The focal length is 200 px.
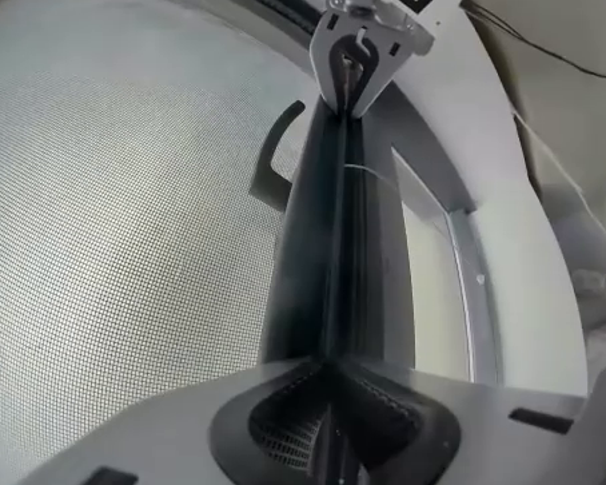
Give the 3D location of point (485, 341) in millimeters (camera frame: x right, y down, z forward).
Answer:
(552, 294, 426)

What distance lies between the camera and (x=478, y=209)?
0.641m

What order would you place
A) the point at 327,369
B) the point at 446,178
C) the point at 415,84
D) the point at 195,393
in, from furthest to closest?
1. the point at 446,178
2. the point at 415,84
3. the point at 327,369
4. the point at 195,393

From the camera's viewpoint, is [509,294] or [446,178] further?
[446,178]

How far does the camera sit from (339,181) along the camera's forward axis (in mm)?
152

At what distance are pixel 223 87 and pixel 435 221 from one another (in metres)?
0.698

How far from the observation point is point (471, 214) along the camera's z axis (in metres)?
0.658

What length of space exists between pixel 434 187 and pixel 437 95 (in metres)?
0.329

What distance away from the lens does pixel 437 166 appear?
1.856 ft

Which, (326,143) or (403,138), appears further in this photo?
(403,138)

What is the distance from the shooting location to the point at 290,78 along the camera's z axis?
311 mm

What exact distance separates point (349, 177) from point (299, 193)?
4.4 centimetres

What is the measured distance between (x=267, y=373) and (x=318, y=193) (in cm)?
11.8

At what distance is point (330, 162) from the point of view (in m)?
0.157

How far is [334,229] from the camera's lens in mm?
137

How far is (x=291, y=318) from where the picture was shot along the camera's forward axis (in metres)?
0.109

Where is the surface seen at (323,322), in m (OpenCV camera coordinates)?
(0.012, 0.047, 0.111)

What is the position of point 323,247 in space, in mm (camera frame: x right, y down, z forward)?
(13, 3, 131)

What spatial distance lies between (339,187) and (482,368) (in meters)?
0.682

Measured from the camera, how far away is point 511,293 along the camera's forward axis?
435 millimetres

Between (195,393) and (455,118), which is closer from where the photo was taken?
(195,393)

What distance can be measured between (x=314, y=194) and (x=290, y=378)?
11.6cm

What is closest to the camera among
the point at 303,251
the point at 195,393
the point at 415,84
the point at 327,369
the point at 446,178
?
the point at 195,393
